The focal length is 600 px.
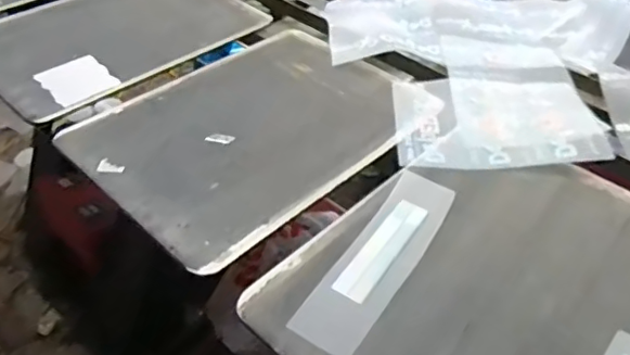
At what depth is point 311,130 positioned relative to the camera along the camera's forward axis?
102.5 cm

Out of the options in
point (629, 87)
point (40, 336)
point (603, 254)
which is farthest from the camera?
point (40, 336)

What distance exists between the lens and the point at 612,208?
2.968 feet

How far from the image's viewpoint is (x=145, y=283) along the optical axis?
1.644m

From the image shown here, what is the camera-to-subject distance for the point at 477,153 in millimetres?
1003

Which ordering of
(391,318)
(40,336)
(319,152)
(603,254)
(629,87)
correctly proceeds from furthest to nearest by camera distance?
(40,336), (629,87), (319,152), (603,254), (391,318)

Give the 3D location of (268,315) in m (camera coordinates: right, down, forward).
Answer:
(-0.056, 0.162, 0.757)

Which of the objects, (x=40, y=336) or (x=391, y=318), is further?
(x=40, y=336)

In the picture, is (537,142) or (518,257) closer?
(518,257)

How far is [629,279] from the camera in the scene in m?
0.812

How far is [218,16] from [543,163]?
780mm

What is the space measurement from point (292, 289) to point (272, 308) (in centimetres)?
4.0

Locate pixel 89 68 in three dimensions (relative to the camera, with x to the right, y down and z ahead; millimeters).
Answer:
(-439, -215, 1167)

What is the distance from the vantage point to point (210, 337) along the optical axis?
64.88 inches

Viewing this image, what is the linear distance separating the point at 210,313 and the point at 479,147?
2.839ft

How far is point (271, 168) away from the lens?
0.943 meters

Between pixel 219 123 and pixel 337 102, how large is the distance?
21.7 cm

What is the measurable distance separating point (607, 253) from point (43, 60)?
1041 mm

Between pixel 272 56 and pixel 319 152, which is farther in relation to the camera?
pixel 272 56

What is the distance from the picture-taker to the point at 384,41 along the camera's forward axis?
1.225 meters

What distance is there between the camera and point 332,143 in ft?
3.281

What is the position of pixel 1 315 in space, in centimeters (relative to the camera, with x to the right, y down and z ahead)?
(-86.9, 37.2, 175.4)

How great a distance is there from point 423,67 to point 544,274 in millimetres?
515
